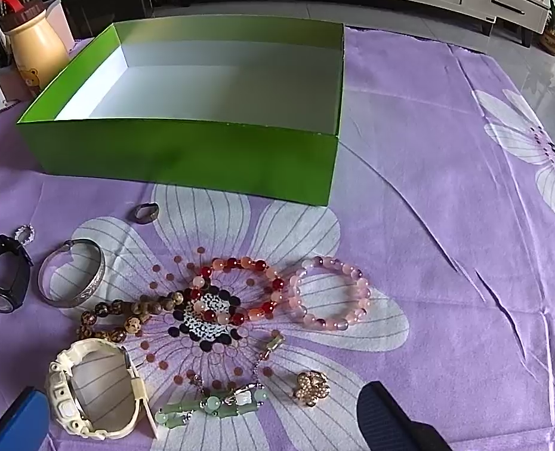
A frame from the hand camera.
Which is the closer of the two, the spot at pixel [407, 31] or the spot at pixel [5, 104]? Tell me briefly.
The spot at pixel [5, 104], it seems.
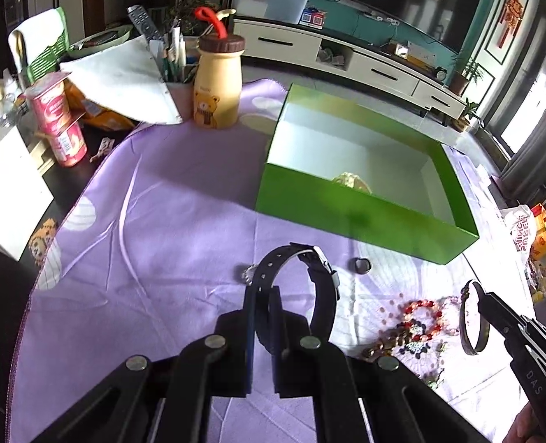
Which is the closer of the two, the spot at pixel [199, 334] or the spot at pixel [221, 59]? Tell me briefly.
The spot at pixel [199, 334], it seems.
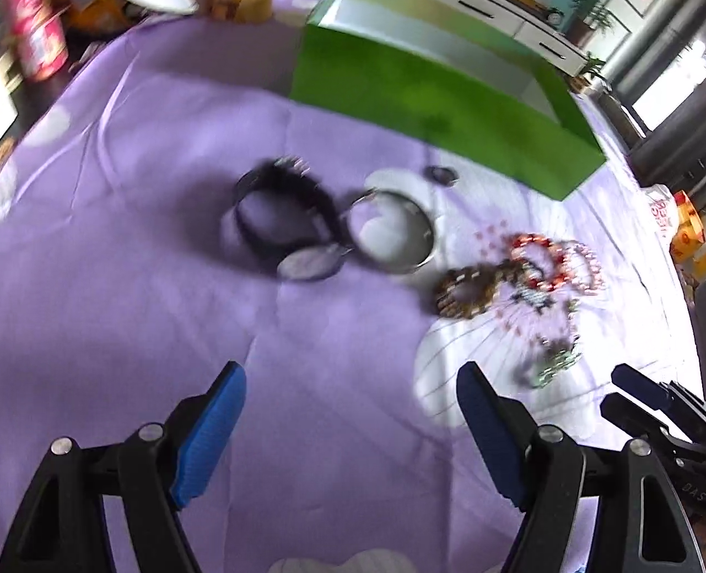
Which is the closer of the two, the spot at pixel [192, 370] or the spot at pixel [257, 89]? Tell me briefly.
The spot at pixel [192, 370], it seems.
